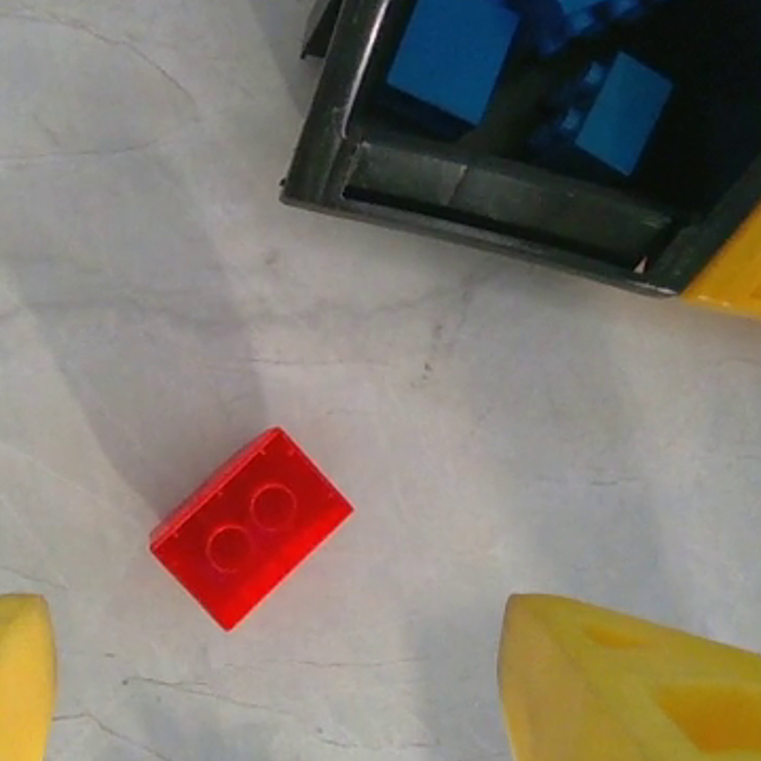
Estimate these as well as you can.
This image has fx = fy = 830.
For the red brick, the width is 3.4 centimeters.
The length of the red brick is about 4.8 centimeters.
